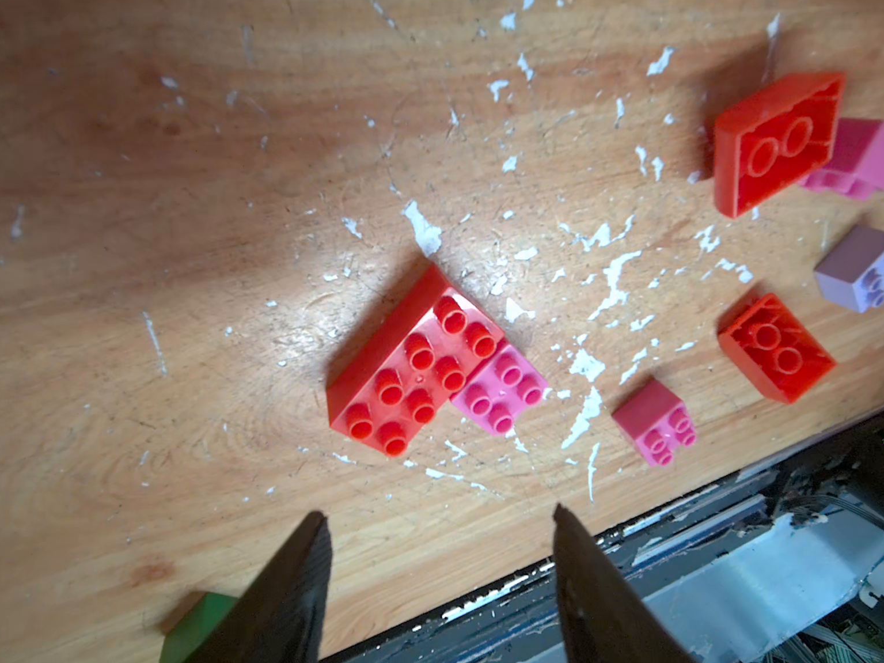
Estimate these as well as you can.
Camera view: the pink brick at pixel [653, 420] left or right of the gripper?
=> Right.
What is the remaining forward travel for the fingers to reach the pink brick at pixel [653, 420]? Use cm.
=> 9.2 cm.
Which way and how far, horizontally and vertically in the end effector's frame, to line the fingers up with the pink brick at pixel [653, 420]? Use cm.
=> 11.3 cm right, 5.0 cm down.
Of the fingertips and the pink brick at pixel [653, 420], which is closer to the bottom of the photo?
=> The fingertips.
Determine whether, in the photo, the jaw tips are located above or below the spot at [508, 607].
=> Above.
